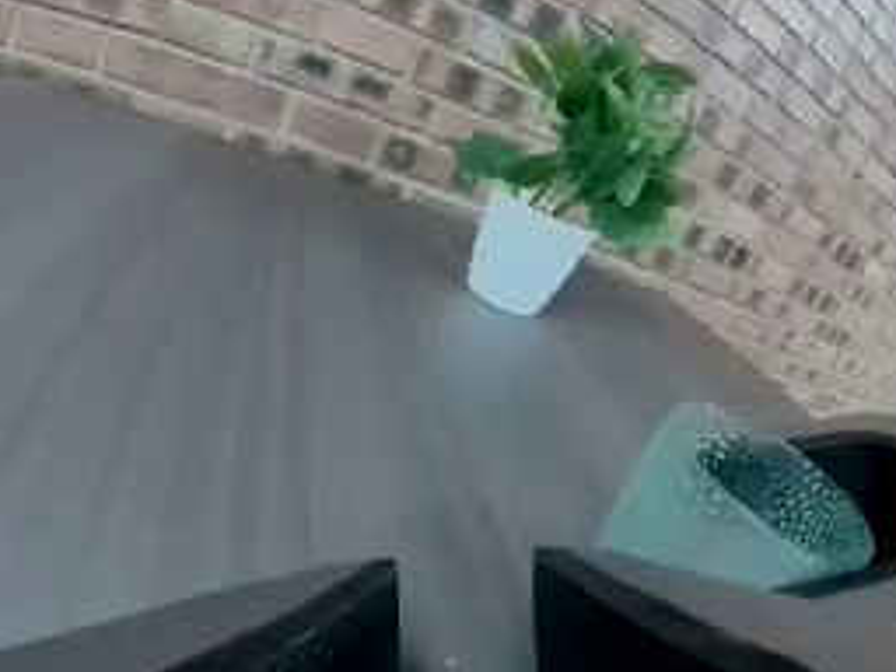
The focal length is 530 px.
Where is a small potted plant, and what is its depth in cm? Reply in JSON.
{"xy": [617, 152], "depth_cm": 41.2}
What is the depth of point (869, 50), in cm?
83.0
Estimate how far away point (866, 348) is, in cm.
126.4
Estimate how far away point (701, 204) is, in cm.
87.1
